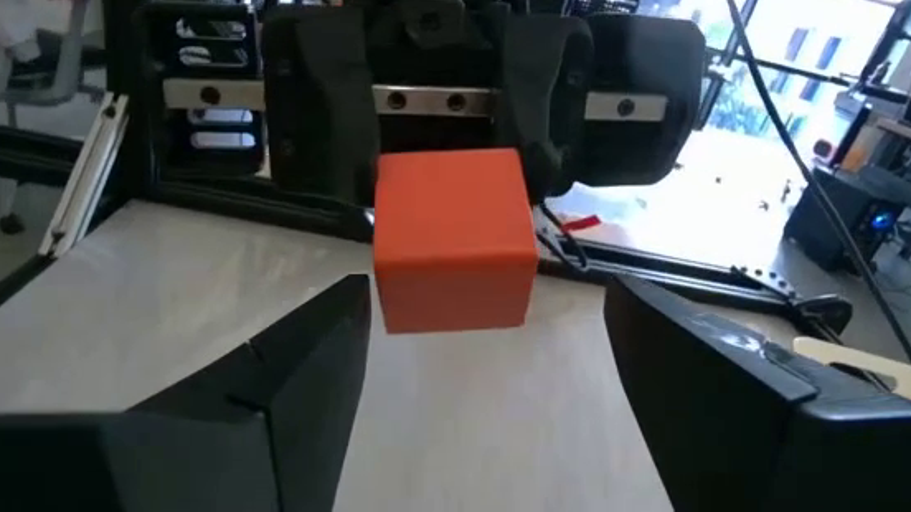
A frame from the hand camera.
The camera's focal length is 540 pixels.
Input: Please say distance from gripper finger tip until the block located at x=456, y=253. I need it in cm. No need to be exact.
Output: 2 cm
